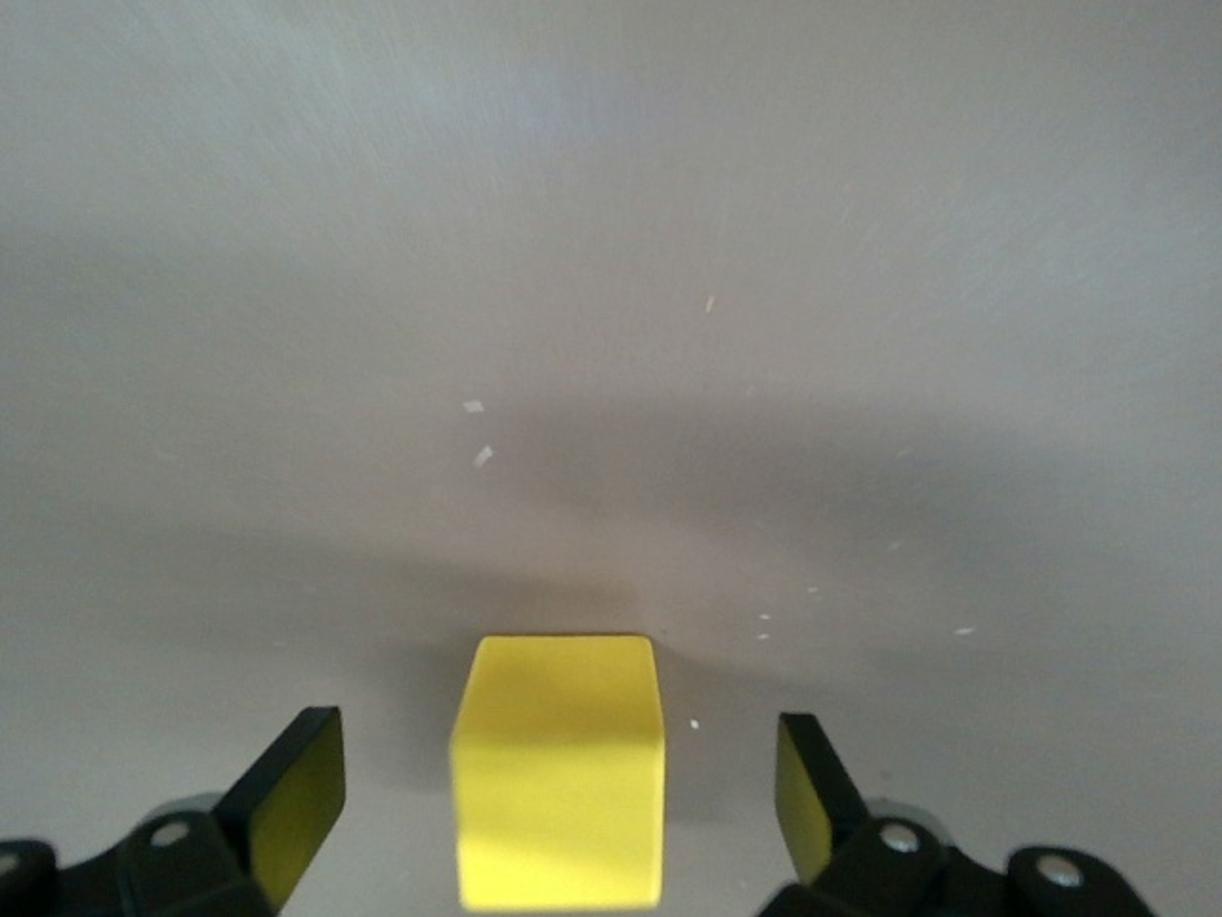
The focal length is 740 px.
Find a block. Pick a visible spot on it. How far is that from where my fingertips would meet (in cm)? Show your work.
Where the fingertips would meet: pixel (567, 730), depth ≈ 16.4 cm
Block: pixel (558, 763), depth ≈ 16.2 cm
Forward = object depth - fingertip depth = 16.2 - 16.4 = -0.2 cm
Right of the fingertips ≈ -0.2 cm
Down from the fingertips ≈ 0.6 cm
Total distance = sqrt(forward^2 + right^2 + down^2) = sqrt((-0.2)^2 + (-0.2)^2 + 0.6^2) = 0.7 cm
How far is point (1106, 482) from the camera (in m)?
0.202
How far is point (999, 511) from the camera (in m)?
0.204
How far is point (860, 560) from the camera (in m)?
0.208
